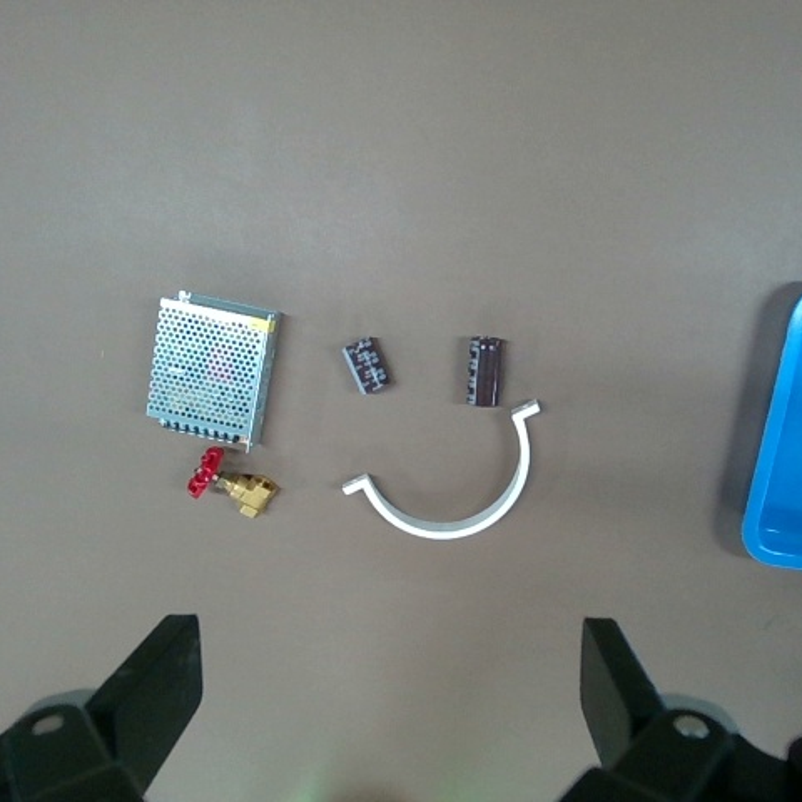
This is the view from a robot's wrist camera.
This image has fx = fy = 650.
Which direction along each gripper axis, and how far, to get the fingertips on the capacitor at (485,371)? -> Right 5.8 cm, up 5.8 cm, forward 42.6 cm.
